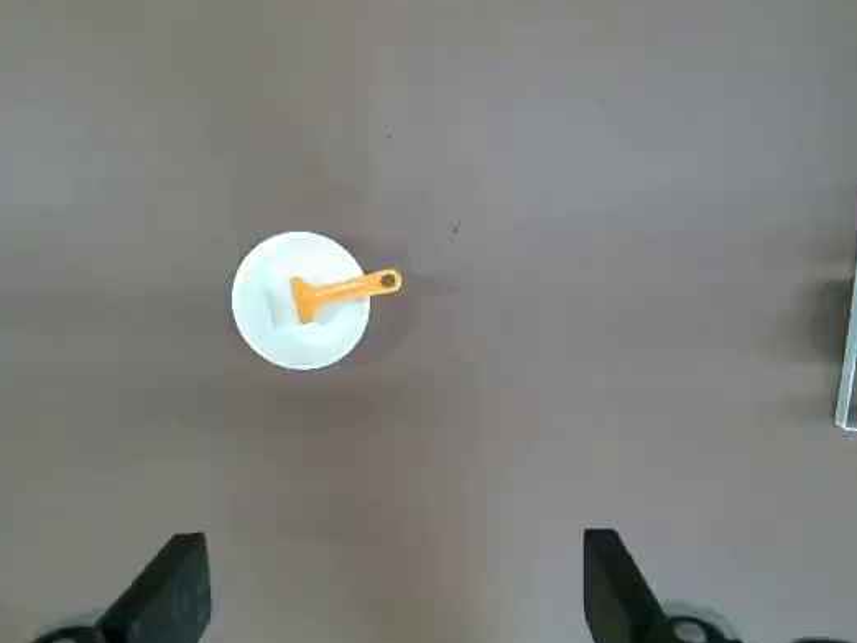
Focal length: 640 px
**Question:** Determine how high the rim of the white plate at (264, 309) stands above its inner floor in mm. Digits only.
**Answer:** 34

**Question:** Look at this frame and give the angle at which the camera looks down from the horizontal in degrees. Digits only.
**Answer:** 80

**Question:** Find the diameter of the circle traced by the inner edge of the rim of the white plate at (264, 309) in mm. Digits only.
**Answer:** 109

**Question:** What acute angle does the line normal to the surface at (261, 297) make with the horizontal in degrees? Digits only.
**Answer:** 39

